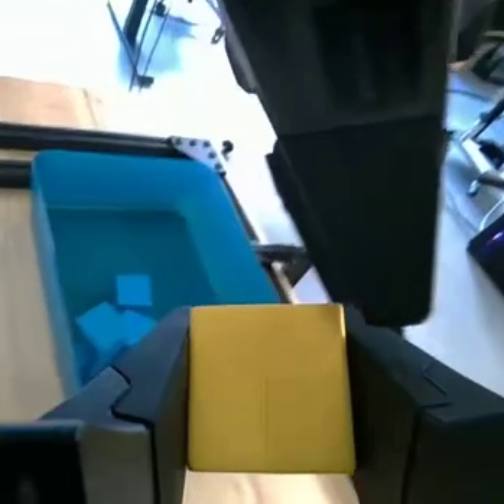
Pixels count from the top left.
The real-world width of the yellow block is close to 2.9 centimetres.
The range from the camera to the blue bin is 49.8 centimetres.
The distance separating the blue bin at 135,214 and the yellow block at 269,405 is roughly 42.9 centimetres.
